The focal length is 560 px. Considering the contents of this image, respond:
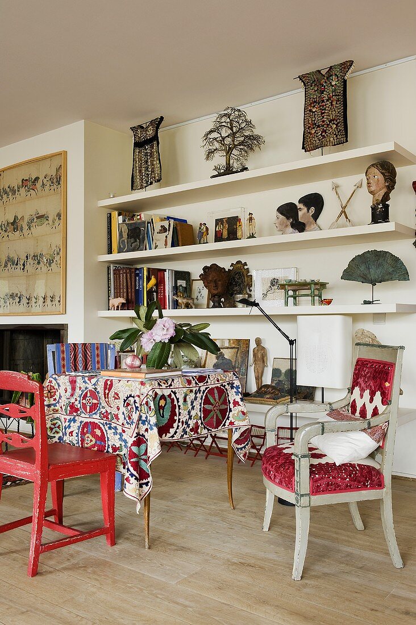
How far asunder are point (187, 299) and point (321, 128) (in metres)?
1.64

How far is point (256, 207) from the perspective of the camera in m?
4.51

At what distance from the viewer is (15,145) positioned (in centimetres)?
547

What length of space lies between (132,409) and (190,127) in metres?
3.14

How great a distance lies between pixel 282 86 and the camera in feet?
13.8

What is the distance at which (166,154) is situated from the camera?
5.07m

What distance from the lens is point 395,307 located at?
346 centimetres

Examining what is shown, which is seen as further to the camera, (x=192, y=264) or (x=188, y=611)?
(x=192, y=264)

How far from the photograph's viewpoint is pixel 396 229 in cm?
352

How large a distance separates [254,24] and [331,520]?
9.39 feet

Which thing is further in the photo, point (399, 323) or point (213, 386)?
point (399, 323)

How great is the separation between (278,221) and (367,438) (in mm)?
2143

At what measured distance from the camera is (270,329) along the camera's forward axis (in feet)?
14.5

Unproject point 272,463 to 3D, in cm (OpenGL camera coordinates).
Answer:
(29, -68, -252)

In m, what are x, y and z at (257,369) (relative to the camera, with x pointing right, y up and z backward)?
(0.39, -0.45, -4.41)

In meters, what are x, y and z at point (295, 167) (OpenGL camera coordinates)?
(0.60, 0.99, -3.85)

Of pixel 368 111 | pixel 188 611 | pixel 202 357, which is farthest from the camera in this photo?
pixel 202 357

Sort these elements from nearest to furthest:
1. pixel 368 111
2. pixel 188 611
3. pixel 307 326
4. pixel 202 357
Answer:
pixel 188 611 < pixel 307 326 < pixel 368 111 < pixel 202 357

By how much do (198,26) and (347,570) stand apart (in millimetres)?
3036

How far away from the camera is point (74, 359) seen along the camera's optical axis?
144 inches

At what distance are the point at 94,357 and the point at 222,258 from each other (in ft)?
4.82

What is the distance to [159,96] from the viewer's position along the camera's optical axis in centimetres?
438

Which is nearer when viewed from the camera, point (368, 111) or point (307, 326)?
point (307, 326)
